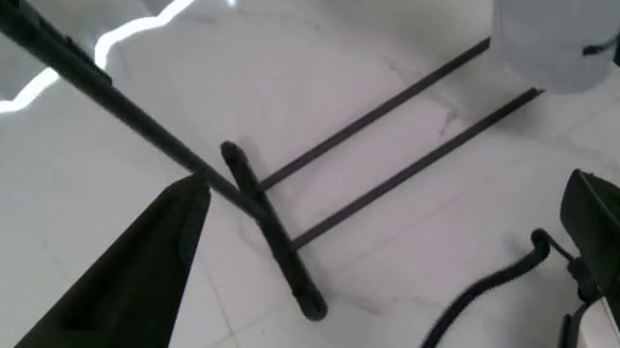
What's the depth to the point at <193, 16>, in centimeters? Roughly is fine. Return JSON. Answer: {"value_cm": 120}
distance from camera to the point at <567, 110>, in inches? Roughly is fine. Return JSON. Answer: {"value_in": 32}
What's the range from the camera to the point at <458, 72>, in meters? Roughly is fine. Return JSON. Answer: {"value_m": 0.92}
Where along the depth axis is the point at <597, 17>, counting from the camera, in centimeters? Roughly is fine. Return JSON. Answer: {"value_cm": 47}
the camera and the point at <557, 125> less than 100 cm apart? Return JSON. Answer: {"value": true}
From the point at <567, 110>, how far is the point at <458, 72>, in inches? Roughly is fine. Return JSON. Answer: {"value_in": 8}
